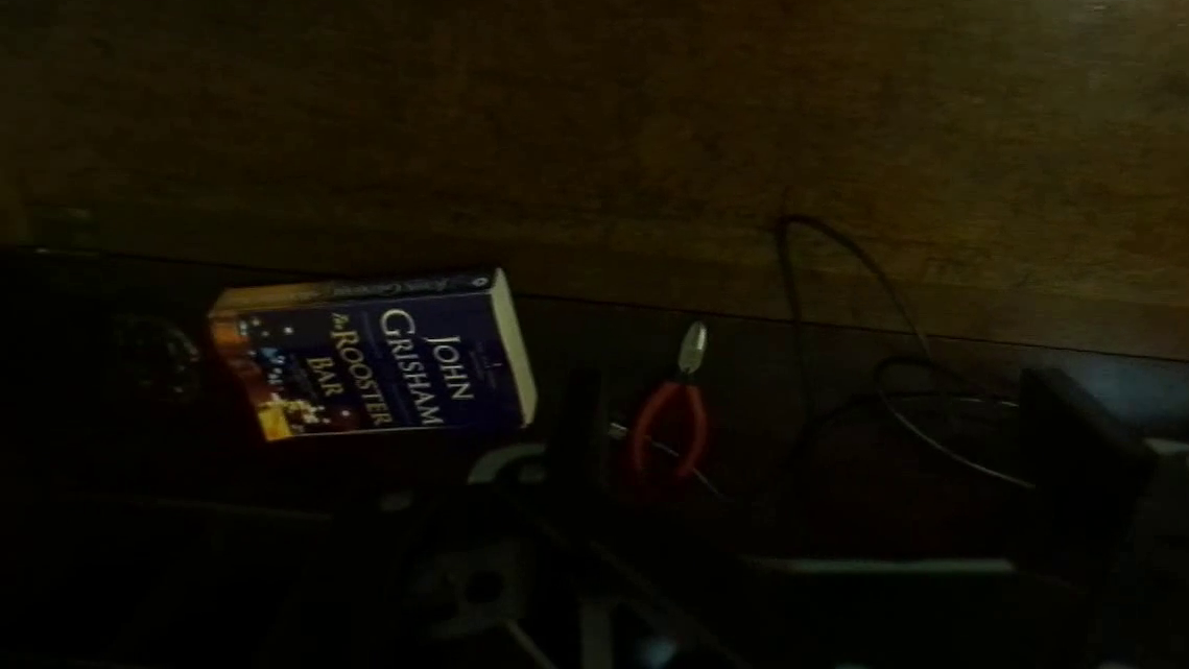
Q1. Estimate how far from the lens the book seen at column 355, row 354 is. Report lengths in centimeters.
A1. About 49.8 cm.

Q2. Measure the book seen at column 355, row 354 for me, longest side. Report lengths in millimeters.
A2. It comes to about 198 mm.

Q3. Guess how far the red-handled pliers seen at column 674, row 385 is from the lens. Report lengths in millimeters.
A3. That's 527 mm.

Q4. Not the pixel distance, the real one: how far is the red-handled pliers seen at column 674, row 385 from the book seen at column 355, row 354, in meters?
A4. Roughly 0.211 m.

